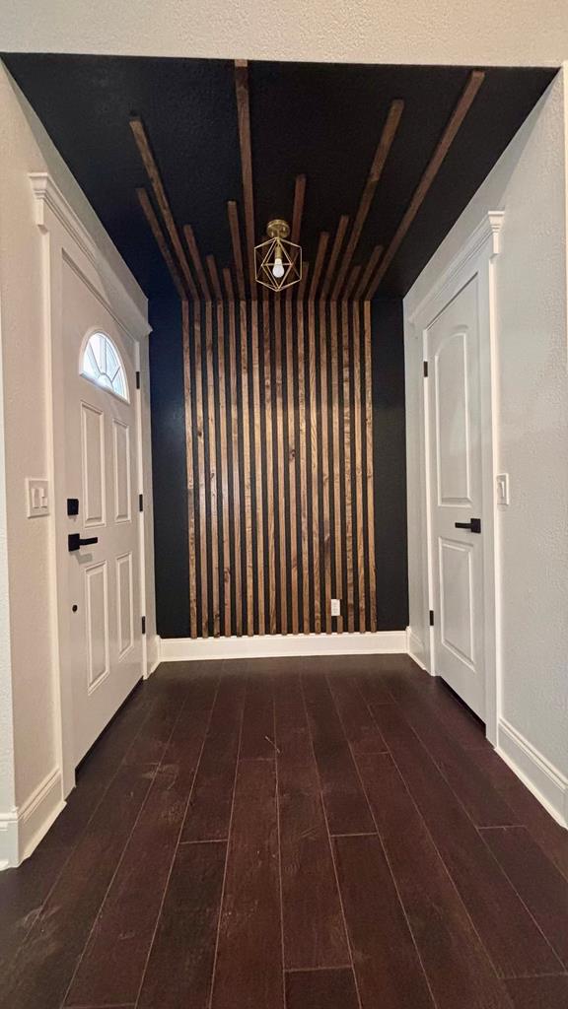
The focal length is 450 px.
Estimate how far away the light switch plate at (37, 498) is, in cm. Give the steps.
Edge pixels: (36, 478), (38, 517)
Real size: about 13.7 cm
Size in pixels = sqrt((38 - 36)^2 + (517 - 478)^2) = 39 px
Depth = focal length * real size / size in pixels = 450 * 13.7 / 39 = 158.1 cm
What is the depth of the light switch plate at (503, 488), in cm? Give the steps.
Edge pixels: (502, 473), (502, 506)
Real size: about 13.5 cm
Size in pixels = 506 - 473 = 33 px
Depth = focal length * real size / size in pixels = 450 * 13.5 / 33 = 184.1 cm
